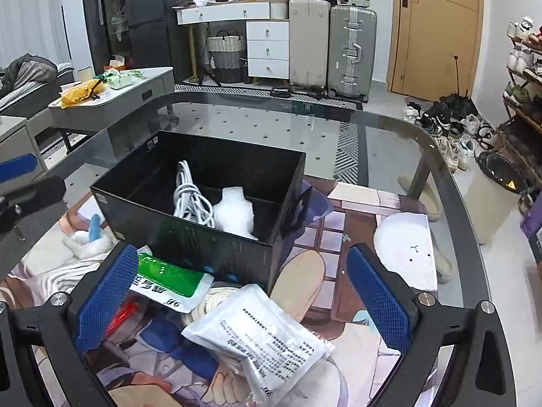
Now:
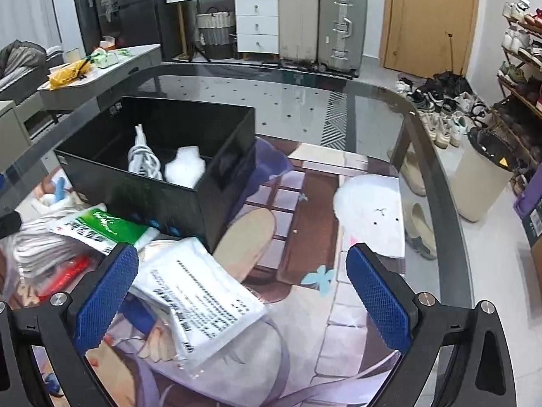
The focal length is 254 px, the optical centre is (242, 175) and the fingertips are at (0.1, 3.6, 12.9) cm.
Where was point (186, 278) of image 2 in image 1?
[254, 326]
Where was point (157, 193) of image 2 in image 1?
[216, 241]
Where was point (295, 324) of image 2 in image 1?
[351, 358]
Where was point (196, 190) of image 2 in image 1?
[270, 244]
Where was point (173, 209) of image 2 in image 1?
[233, 258]
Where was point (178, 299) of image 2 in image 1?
[249, 347]
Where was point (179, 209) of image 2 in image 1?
[241, 259]
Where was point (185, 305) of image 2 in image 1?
[256, 351]
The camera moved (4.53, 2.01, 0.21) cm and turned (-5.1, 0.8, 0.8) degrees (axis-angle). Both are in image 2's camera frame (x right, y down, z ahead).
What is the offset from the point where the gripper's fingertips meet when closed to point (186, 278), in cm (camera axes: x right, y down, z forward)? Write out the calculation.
In image 1: (254, 326)
Lens distortion: too large to triangulate
Depth ≈ 15.7 cm
Right of the camera ≈ -3.8 cm
Down from the camera ≈ 7.0 cm
From the fingertips = (right, down, depth) − fingertips = (-3.8, 7.0, 15.7) − (0.1, 3.6, 12.9) = (-3.9, 3.4, 2.8) cm
Would closing now pinch that exact spot? no
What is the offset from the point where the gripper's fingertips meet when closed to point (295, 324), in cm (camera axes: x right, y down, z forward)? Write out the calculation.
In image 1: (351, 358)
Lens distortion: too large to triangulate
Depth ≈ 15.5 cm
Right of the camera ≈ 3.8 cm
Down from the camera ≈ 10.6 cm
From the fingertips = (right, down, depth) − fingertips = (3.8, 10.6, 15.5) − (0.1, 3.6, 12.9) = (3.7, 7.0, 2.6) cm
Would closing now pinch that exact spot? no
